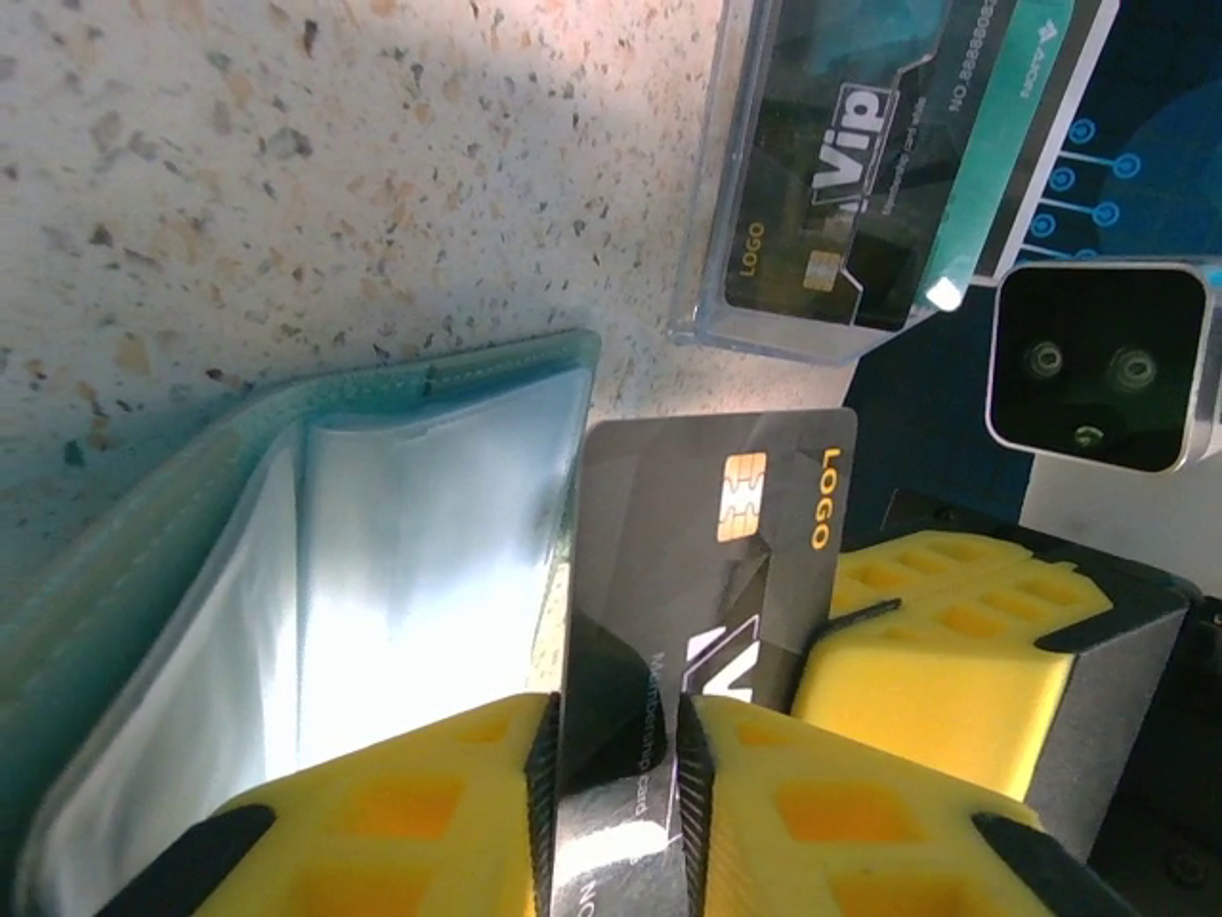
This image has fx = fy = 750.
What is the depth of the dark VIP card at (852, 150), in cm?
20.0
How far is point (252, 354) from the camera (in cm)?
9.3
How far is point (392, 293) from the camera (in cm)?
11.0
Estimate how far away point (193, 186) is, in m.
0.078
